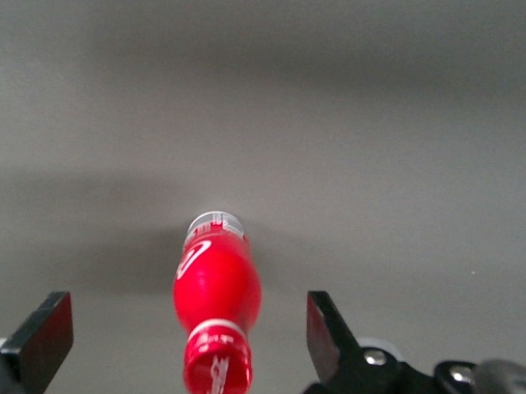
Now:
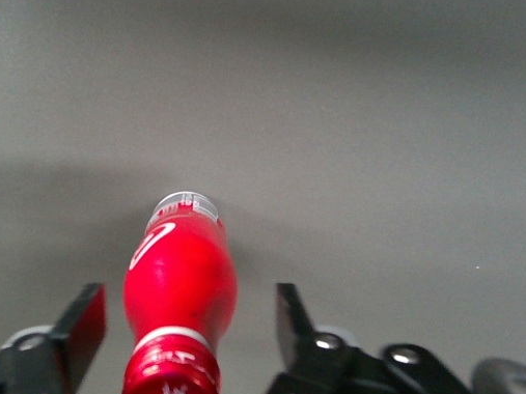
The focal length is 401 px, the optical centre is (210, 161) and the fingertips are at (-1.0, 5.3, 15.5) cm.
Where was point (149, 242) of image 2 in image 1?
[191, 257]
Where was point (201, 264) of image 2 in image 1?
[233, 273]
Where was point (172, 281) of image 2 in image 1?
[212, 286]
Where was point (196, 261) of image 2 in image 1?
[229, 271]
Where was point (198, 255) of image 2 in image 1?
[230, 266]
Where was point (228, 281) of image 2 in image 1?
[254, 285]
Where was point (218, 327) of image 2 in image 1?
[248, 319]
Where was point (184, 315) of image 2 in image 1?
[223, 311]
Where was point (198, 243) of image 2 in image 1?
[230, 256]
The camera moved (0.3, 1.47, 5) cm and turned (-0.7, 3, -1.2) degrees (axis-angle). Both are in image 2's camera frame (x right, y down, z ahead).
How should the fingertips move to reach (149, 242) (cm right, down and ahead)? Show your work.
Same point in image 1: (191, 257)
Lens distortion: small
With the camera's turn undone = (191, 257) rotated by (0.7, -3, 1.2) degrees = (168, 252)
Shift in x = 168 - 149 = 19 px
Pixels from centre = 168 - 210 = -42 px
Depth = (focal length · move right - pixels from centre · move ahead) / shift = (401 · 0.3 - (-42) · 5) / 19 = (120.3 - (-210)) / 19 = 330.3 / 19 = 17.4 cm
Right of the camera = (x - centre x) · depth / focal length = (149 - 210) · 17.4 / 401 = -2.6 cm
Down from the camera = (y - centre y) · depth / focal length = (242 - 161) · 17.4 / 401 = 3.5 cm
From the fingertips = (right, down, depth) - fingertips = (-2.6, 3.5, 17.4) - (-1.0, 5.3, 15.5) = (-1.6, -1.8, 1.9) cm
Would the fingertips close on that exact spot? no
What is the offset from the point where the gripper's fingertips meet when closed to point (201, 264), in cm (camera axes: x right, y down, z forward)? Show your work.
Same point in image 1: (233, 273)
Lens distortion: small
With the camera's turn undone = (233, 273) rotated by (0.7, -3, 1.2) degrees = (210, 268)
Shift in x = 210 - 201 = 9 px, too small to triangulate
Depth ≈ 15.7 cm
Right of the camera = (x - centre x) · depth / focal length = (201 - 210) · 15.7 / 401 = -0.4 cm
Down from the camera = (y - centre y) · depth / focal length = (264 - 161) · 15.7 / 401 = 4.0 cm
From the fingertips = (right, down, depth) - fingertips = (-0.4, 4.0, 15.7) - (-1.0, 5.3, 15.5) = (0.6, -1.3, 0.2) cm
Would the fingertips close on that exact spot? maybe
